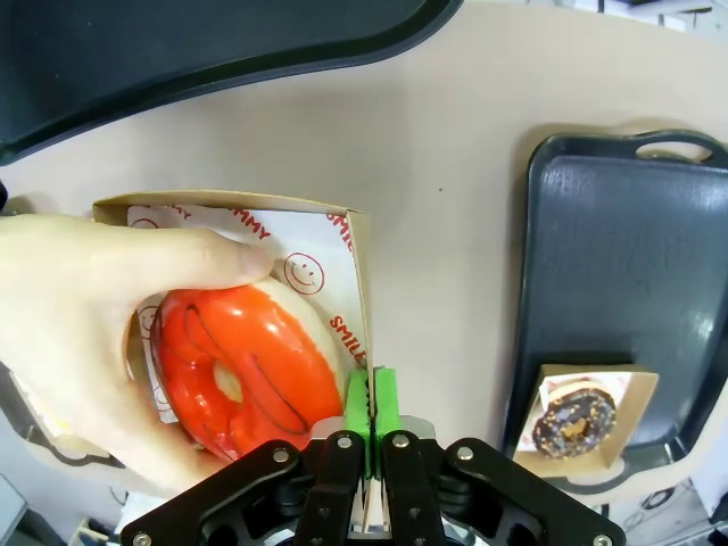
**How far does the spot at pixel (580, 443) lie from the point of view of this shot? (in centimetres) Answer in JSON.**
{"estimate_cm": 36.8}

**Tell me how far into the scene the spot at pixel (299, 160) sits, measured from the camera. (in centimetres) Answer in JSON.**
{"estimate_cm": 31.1}

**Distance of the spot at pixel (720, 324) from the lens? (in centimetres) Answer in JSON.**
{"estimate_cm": 33.5}

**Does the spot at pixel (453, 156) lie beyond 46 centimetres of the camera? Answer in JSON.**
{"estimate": false}

